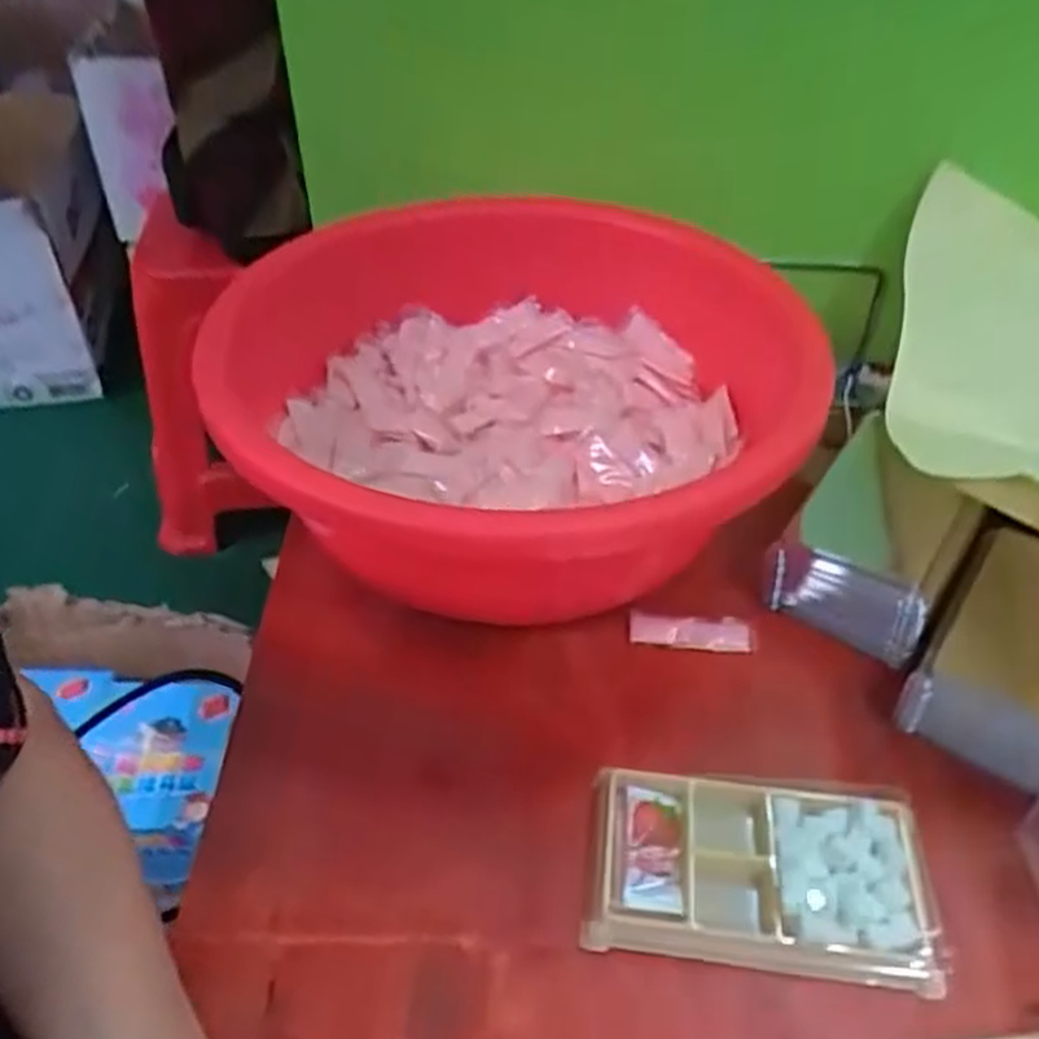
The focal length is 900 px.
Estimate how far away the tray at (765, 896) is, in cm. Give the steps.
Edge pixels: (591, 859), (937, 908)
Actual size ≈ 14.4 cm
Size in the image = √((937 - 591)² + (908 - 859)²) = 349 px
Distance = focal length · actual size / size in the image = 900 · 14.4 / 349 = 37.1 cm
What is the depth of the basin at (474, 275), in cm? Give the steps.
Edge pixels: (194, 392), (834, 392)
Actual size ≈ 35.6 cm
Size in the image = 834 - 194 = 640 px
Distance = focal length · actual size / size in the image = 900 · 35.6 / 640 = 50.1 cm
